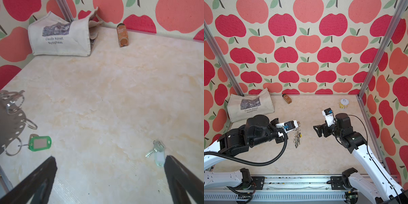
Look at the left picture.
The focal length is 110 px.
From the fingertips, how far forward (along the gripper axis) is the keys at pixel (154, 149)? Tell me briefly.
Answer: 14.3 cm more.
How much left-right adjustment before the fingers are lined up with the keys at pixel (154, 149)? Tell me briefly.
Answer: For the keys at pixel (154, 149): 11.8 cm right.
